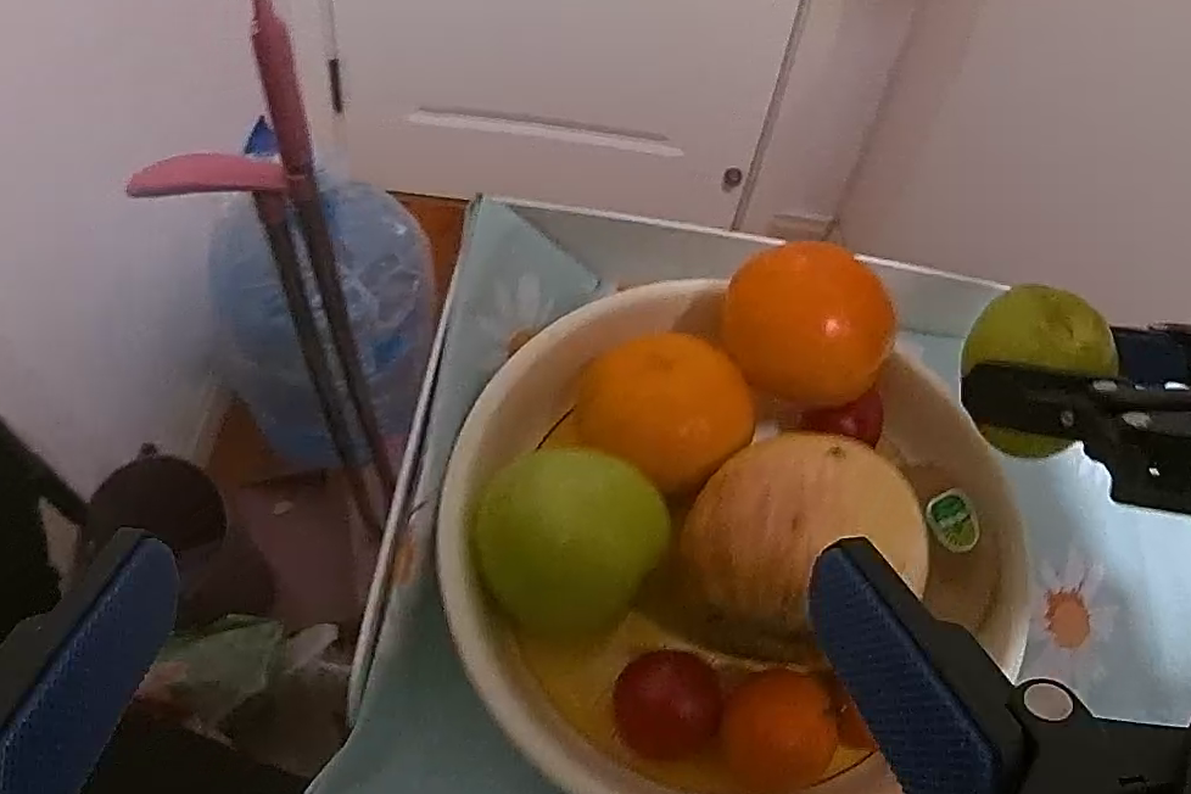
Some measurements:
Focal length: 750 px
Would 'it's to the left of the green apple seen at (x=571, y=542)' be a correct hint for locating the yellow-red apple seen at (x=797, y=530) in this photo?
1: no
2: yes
1: no
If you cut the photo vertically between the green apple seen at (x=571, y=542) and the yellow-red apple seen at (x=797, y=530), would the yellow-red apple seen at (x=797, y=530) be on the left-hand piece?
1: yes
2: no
2: no
